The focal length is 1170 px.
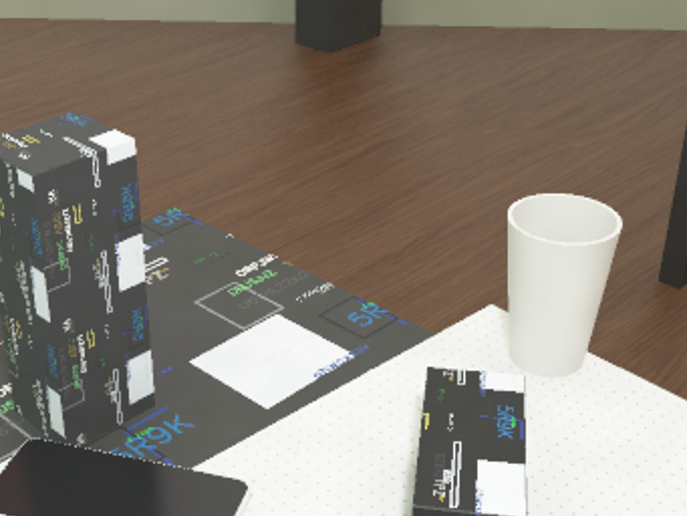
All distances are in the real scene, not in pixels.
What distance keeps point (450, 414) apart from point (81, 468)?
0.23m

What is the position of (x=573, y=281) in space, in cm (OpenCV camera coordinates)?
(15.0, 1.6, 78.6)

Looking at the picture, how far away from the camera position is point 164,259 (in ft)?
3.19

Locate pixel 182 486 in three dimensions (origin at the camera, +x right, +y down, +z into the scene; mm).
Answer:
(-99, 140, 708)

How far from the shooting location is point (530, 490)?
2.388ft

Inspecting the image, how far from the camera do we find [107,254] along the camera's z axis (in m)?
0.71

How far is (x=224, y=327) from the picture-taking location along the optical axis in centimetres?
88.3

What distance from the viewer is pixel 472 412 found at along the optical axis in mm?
683

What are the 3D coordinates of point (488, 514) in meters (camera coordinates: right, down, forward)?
(0.074, 0.132, 0.608)

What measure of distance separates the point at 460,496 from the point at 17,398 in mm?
322

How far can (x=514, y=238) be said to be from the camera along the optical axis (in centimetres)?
79.3

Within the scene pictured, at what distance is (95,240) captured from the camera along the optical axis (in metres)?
0.70

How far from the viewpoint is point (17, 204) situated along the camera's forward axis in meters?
0.67

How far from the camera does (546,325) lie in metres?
0.81
